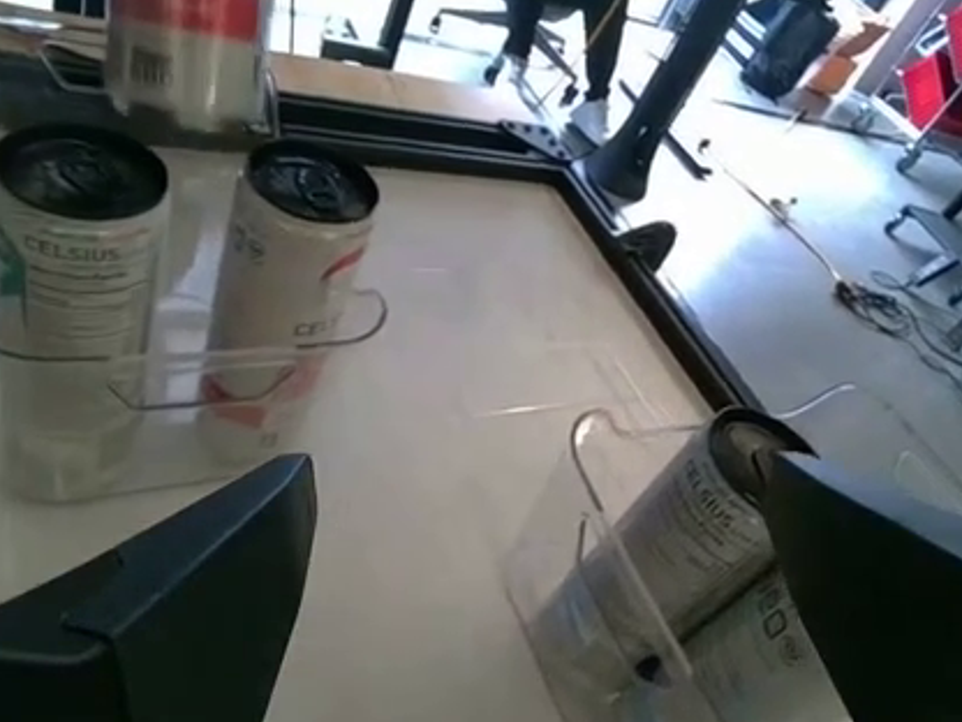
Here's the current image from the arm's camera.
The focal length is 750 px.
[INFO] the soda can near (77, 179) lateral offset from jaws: 14 cm to the left
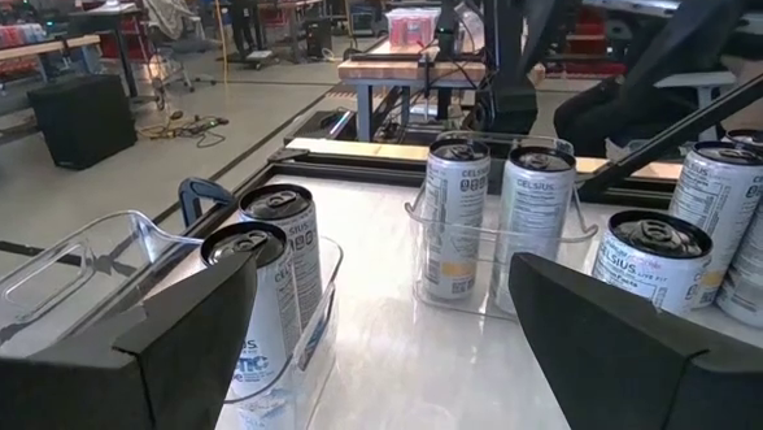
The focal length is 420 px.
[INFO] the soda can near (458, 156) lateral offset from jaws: 9 cm to the right
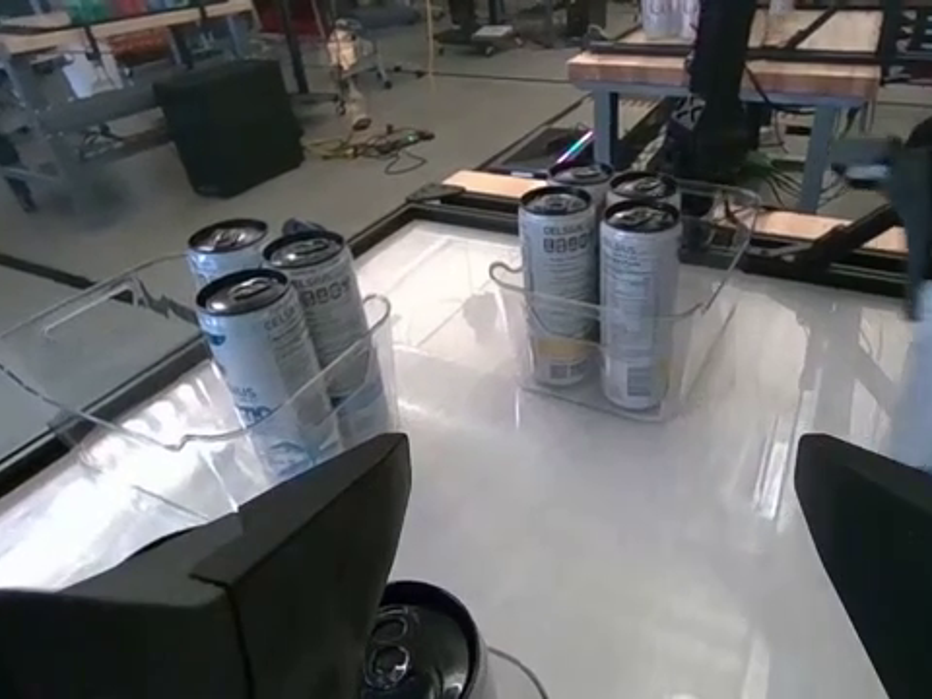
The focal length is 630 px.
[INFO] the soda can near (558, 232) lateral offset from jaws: 1 cm to the left
